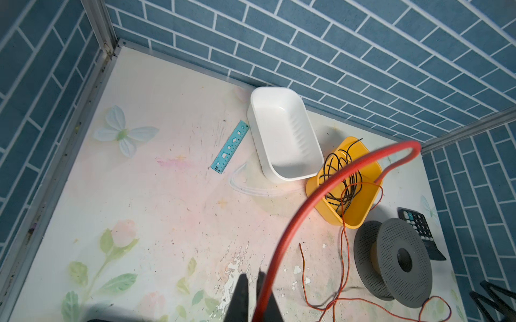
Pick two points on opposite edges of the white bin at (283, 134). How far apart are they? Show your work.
Actual size ≈ 25.0 cm
Edge pixels: (270, 87), (297, 179)
Size in pixels = sqrt((297 - 270)^2 + (179 - 87)^2) = 96 px
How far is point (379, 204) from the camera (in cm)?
59.3
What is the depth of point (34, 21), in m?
0.293
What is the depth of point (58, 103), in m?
0.363
